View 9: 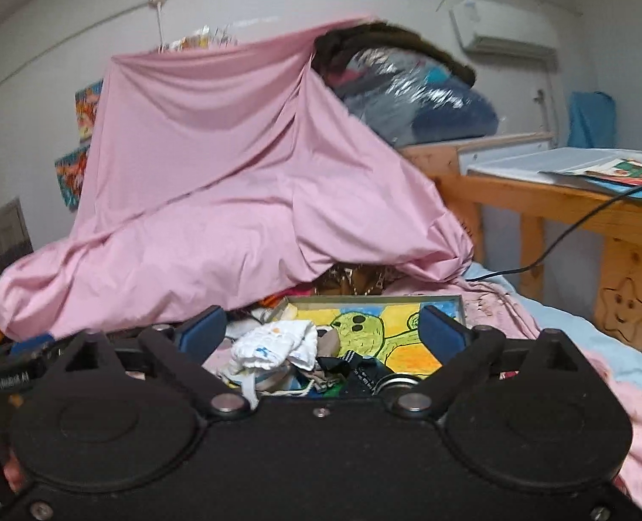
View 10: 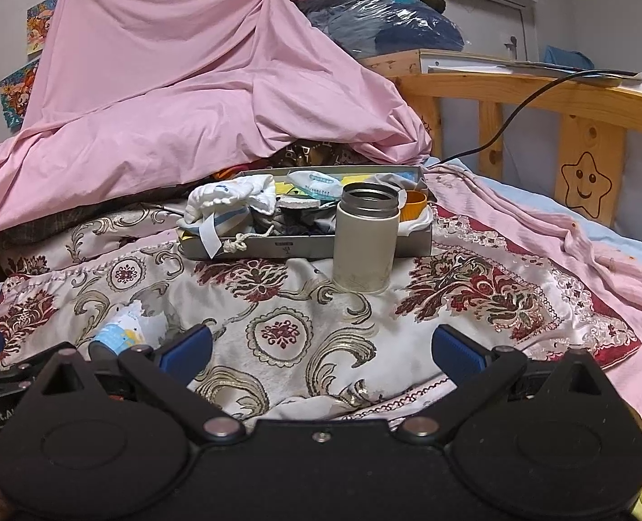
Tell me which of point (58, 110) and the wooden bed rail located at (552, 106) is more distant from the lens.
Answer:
point (58, 110)
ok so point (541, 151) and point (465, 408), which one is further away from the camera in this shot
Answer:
point (541, 151)
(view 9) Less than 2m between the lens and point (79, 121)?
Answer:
yes
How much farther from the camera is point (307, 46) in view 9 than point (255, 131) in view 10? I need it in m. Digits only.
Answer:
0.491
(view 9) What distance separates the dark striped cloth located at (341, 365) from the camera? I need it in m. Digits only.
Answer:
0.428
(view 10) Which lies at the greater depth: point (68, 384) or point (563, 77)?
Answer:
point (563, 77)
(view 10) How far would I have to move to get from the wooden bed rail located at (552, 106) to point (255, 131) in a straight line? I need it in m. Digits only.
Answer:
0.574
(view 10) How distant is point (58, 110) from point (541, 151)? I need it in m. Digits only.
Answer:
1.538
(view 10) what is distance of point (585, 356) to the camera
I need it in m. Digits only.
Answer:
0.072
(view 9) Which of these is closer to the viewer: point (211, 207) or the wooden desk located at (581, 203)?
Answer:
wooden desk located at (581, 203)
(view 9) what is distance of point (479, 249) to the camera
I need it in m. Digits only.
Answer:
0.685
